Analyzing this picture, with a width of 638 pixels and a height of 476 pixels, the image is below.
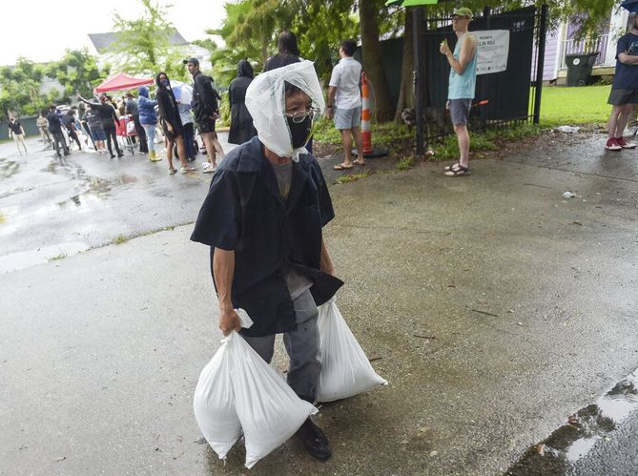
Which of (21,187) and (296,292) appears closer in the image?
(296,292)

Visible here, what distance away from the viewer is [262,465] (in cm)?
212

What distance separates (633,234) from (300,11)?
6396 mm

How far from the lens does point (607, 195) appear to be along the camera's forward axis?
5.08 m

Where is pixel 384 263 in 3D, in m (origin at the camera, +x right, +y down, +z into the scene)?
(0.59, 0.23, 4.04)

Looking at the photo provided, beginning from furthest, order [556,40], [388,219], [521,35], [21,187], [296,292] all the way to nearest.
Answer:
1. [556,40]
2. [21,187]
3. [521,35]
4. [388,219]
5. [296,292]

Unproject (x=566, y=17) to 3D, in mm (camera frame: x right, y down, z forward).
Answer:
(5116, -4545, 9205)

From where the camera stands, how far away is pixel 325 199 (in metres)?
2.28

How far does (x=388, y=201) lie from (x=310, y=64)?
12.7 ft

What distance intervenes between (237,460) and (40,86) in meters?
59.9

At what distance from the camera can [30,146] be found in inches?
1048

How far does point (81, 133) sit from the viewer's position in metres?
22.2

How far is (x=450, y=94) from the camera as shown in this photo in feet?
19.3

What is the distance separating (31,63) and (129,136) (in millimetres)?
44745

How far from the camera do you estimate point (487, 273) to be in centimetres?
367

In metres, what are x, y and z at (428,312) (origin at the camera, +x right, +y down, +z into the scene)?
(0.78, 0.53, 3.22)

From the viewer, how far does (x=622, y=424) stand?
215 cm

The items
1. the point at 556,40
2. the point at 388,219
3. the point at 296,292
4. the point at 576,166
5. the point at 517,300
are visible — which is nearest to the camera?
the point at 296,292

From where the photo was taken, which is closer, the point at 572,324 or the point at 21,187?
the point at 572,324

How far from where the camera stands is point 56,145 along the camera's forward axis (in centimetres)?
1602

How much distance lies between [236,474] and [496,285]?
2.35 metres

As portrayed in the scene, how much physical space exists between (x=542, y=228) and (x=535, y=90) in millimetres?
5425
